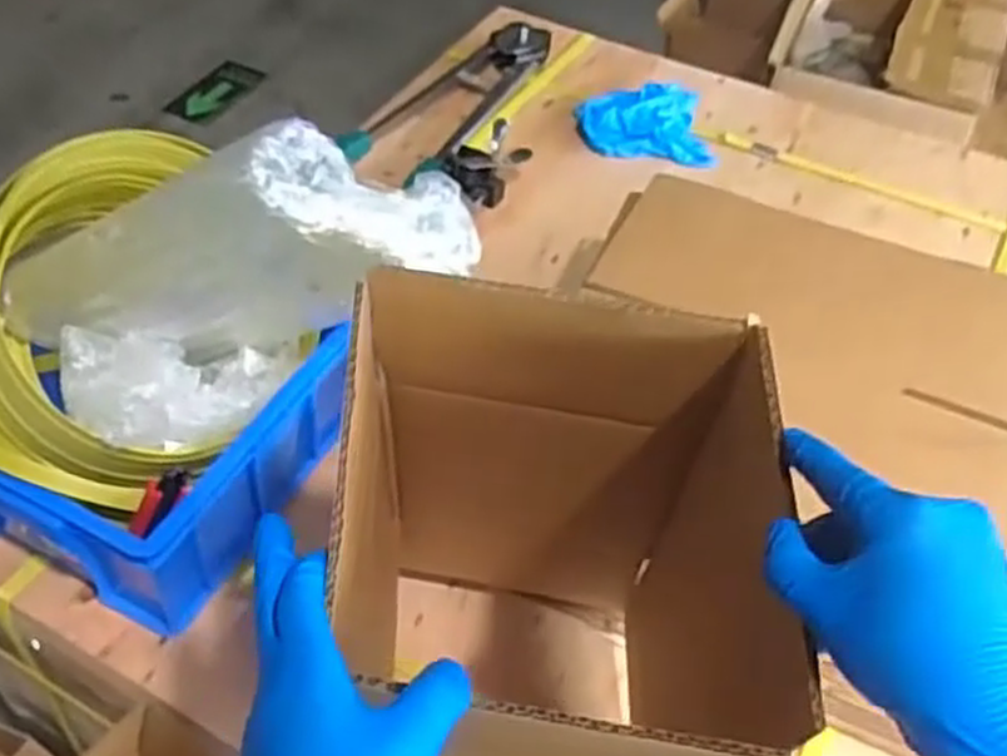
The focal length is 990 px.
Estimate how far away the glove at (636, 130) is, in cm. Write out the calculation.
Endpoints: (576, 129), (710, 147)
Physical size ≈ 15.9 cm
Size in pixels = √((710 − 576)² + (147 − 129)²) = 135 px
Depth = focal length × physical size / size in pixels = 990 × 15.9 / 135 = 116.6 cm
